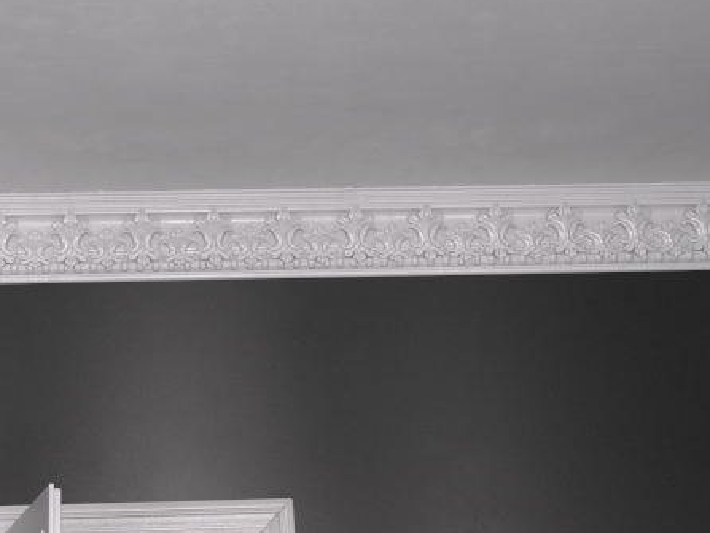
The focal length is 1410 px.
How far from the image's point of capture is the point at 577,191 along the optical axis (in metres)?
6.60

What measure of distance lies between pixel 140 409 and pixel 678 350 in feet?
7.88

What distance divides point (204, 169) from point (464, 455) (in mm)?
1658

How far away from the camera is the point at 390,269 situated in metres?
6.40

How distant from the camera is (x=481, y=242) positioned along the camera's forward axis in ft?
21.3

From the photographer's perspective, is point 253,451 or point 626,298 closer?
point 253,451

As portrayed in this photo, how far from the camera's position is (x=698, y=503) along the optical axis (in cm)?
624

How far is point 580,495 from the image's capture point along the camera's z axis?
20.3ft

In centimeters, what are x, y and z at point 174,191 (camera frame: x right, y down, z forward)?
(-81, -34, 629)

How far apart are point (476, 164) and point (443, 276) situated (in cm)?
53

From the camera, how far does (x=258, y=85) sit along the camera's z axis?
215 inches

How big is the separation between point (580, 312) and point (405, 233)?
853 millimetres

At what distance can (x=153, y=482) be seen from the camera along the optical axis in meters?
5.92

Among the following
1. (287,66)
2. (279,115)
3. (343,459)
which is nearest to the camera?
(287,66)

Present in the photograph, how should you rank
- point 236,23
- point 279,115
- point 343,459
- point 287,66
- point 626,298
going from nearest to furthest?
point 236,23 → point 287,66 → point 279,115 → point 343,459 → point 626,298

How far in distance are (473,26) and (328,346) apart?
171 centimetres

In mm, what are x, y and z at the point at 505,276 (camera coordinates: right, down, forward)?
(672, 40, 6512)

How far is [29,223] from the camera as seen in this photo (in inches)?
245

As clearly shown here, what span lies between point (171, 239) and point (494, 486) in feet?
5.76

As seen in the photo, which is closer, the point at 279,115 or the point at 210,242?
the point at 279,115

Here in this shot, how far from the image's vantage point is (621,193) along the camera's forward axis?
664 cm

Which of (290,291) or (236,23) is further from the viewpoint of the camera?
(290,291)

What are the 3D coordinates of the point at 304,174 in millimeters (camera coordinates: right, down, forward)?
(-223, -409, 6253)
